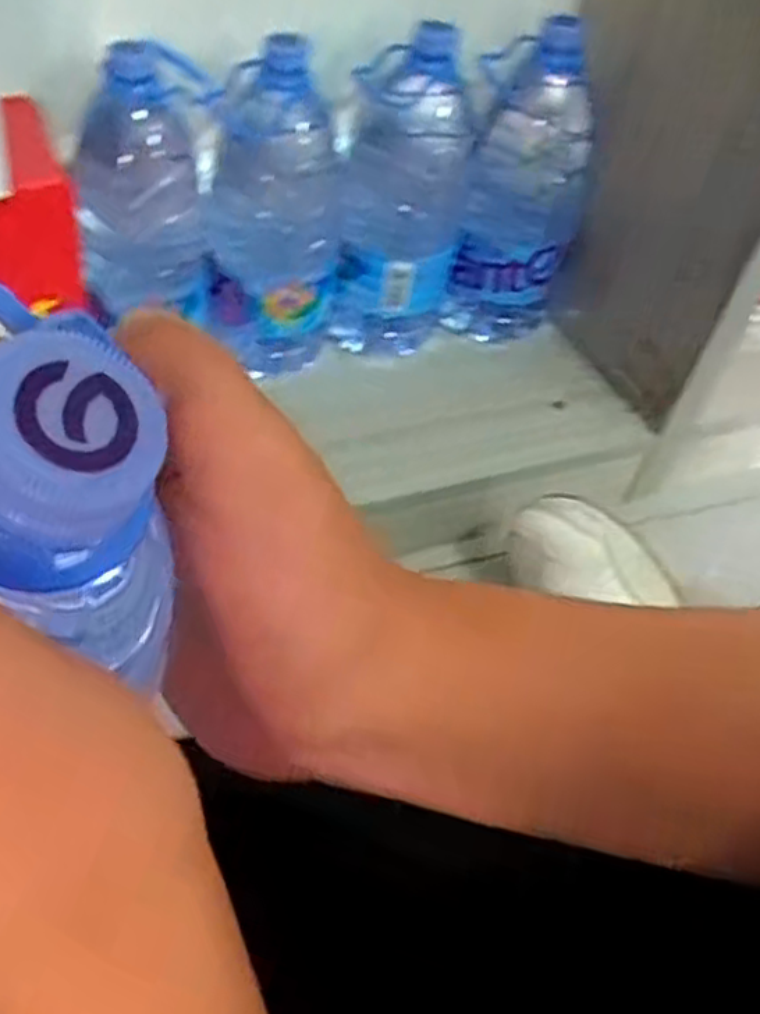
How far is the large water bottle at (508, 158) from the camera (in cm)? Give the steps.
Opposite edges: (561, 14), (496, 341)
Actual span ≈ 26.6 cm
Span in the image = √((561 - 496)² + (341 - 14)²) = 333 px
Focal length ≈ 920 px
Depth = focal length × actual span / span in the image = 920 × 26.6 / 333 = 73.5 cm
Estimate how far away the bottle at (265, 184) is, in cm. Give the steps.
Opposite edges: (274, 32), (274, 375)
Actual span ≈ 25.4 cm
Span in the image = 375 - 32 = 343 px
Depth = focal length × actual span / span in the image = 920 × 25.4 / 343 = 68.1 cm
